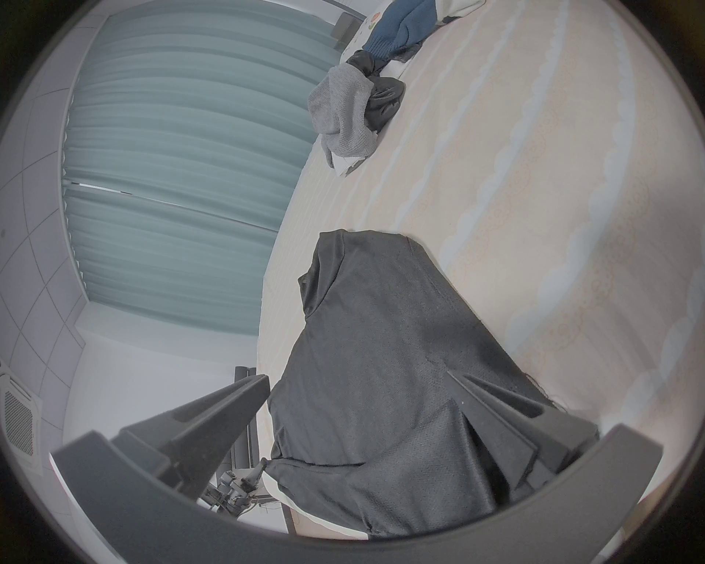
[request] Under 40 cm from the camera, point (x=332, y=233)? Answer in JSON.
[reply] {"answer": true}
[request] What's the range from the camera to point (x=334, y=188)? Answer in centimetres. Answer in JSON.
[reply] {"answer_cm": 40.8}
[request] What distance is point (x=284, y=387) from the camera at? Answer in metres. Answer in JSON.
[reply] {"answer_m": 0.412}
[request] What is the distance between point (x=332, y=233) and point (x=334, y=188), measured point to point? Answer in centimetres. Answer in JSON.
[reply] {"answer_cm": 18.6}
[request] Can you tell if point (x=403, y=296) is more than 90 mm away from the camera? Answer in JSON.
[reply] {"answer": true}
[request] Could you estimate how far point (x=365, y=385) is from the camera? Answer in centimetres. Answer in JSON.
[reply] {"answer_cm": 17.9}
